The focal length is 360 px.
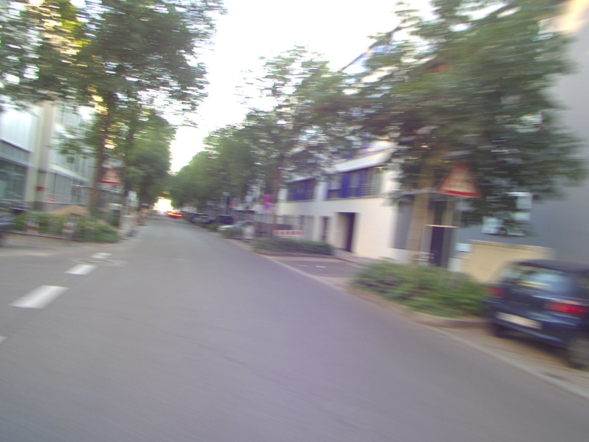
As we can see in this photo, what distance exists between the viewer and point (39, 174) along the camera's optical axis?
29.1 metres

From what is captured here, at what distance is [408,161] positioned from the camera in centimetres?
1033

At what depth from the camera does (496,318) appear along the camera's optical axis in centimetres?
619

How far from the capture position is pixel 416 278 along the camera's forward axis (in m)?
8.22

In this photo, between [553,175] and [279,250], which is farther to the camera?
[279,250]

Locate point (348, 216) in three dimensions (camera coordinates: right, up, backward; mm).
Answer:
(3938, 303, -26037)

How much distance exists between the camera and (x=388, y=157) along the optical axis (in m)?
9.03

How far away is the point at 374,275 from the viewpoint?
8970mm

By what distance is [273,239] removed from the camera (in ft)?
66.1

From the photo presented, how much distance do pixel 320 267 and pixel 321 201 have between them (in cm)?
1370

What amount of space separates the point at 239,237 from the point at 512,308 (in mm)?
25081

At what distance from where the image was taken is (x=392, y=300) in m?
8.30

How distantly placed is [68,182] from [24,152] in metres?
12.0

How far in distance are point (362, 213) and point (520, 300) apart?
54.9 ft

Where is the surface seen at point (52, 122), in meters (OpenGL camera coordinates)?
(-19.23, 7.53, -29.41)

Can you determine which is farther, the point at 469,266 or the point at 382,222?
the point at 382,222

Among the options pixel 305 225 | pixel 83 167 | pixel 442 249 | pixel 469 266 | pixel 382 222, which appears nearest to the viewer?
pixel 469 266

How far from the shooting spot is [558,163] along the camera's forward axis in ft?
23.0

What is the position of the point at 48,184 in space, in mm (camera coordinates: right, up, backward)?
(-19661, 2785, -29449)

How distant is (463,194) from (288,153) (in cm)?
1296

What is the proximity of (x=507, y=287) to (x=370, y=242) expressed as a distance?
594 inches

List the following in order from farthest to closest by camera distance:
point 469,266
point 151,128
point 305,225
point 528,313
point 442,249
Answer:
1. point 305,225
2. point 151,128
3. point 442,249
4. point 469,266
5. point 528,313

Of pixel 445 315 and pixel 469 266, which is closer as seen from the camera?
pixel 445 315
